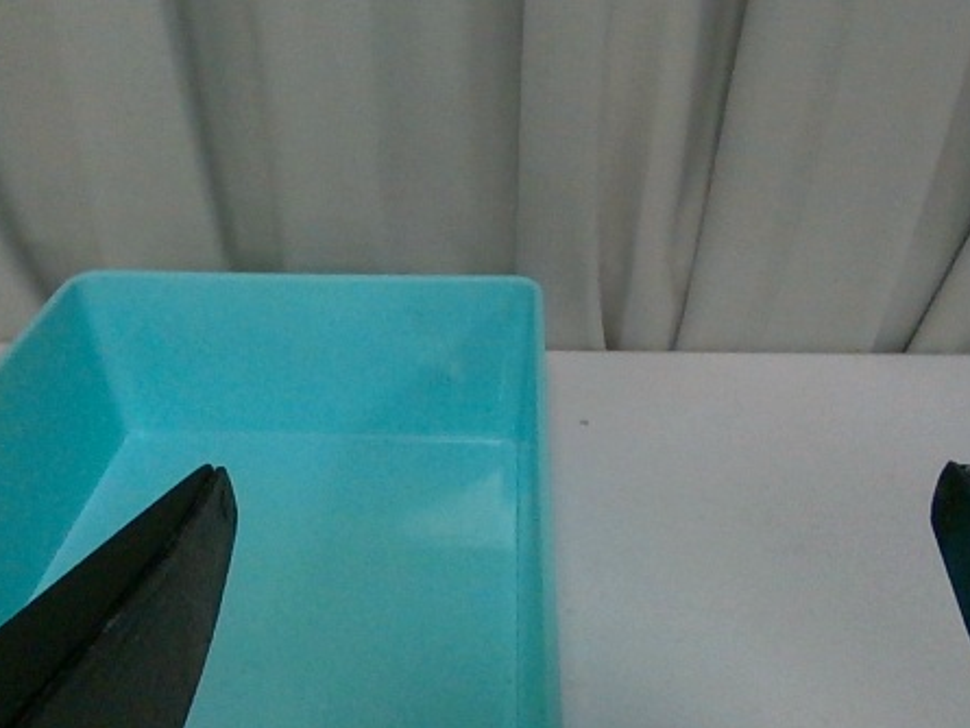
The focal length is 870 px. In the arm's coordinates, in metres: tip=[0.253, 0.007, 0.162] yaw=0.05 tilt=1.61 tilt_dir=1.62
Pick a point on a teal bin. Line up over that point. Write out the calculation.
Teal bin: at (532, 406)
Where the gripper would land: below the image
Error right in the image ≈ 0.014 m
Error up in the image ≈ 0.232 m
Image right, in the arm's axes = (cos(yaw), sin(yaw)) = (cos(0.05), sin(0.05)) = (0.999, 0.050)
Image up, in the arm's axes = (-sin(yaw), cos(yaw)) = (-0.050, 0.999)
Move = error right × image right + error up × image up = 0.014 × (0.999, 0.050) + 0.232 × (-0.050, 0.999) = (0.002, 0.232) m
Target = tip + move = (0.253, 0.007) + (0.002, 0.232) = (0.255, 0.239) m
Length of the move = √(0.002² + 0.232²) = 0.232 m
Already lined up (within 0.02 m)? 0.232 ≥ 0.02, so no
